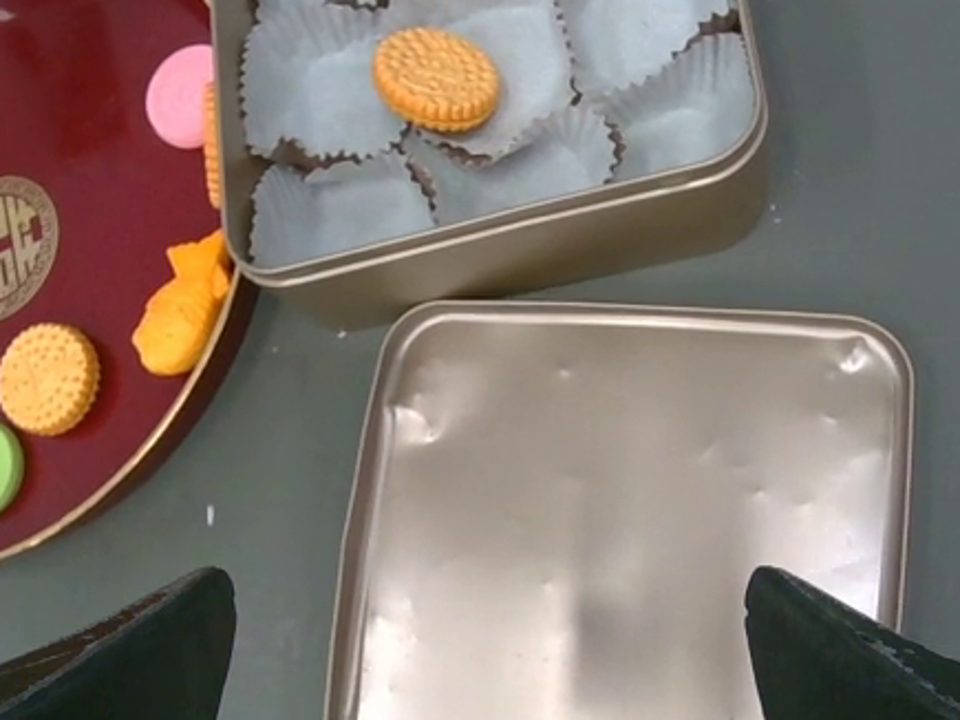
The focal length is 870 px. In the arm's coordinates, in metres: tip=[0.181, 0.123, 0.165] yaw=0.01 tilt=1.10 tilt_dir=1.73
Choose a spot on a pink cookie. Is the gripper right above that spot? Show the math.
Pink cookie: pixel (179, 82)
Spot straight below the gripper: (622, 621)
Offset right in the image ≈ -0.186 m
Offset up in the image ≈ 0.231 m
Image right, in the arm's axes = (cos(yaw), sin(yaw)) = (cos(0.01), sin(0.01)) = (1.000, 0.010)
Image up, in the arm's axes = (-sin(yaw), cos(yaw)) = (-0.010, 1.000)
Move = offset right * image right + offset up * image up = -0.186 * (1.000, 0.010) + 0.231 * (-0.010, 1.000) = (-0.188, 0.229) m
New position = tip + move = (0.181, 0.123) + (-0.188, 0.229) = (-0.007, 0.352) m
Length of the move = sqrt((-0.188)^2 + 0.229^2) = 0.296 m
Lined up (within 0.02 m)? 0.296 >= 0.02, so no
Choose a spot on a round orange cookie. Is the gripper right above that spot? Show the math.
Round orange cookie: pixel (47, 380)
Spot straight below the gripper: (622, 621)
Offset right in the image ≈ -0.238 m
Offset up in the image ≈ 0.099 m
Image right, in the arm's axes = (cos(yaw), sin(yaw)) = (cos(0.01), sin(0.01)) = (1.000, 0.010)
Image up, in the arm's axes = (-sin(yaw), cos(yaw)) = (-0.010, 1.000)
Move = offset right * image right + offset up * image up = -0.238 * (1.000, 0.010) + 0.099 * (-0.010, 1.000) = (-0.239, 0.097) m
New position = tip + move = (0.181, 0.123) + (-0.239, 0.097) = (-0.058, 0.220) m
Length of the move = sqrt((-0.239)^2 + 0.097^2) = 0.258 m
Lined up (within 0.02 m)? 0.258 >= 0.02, so no
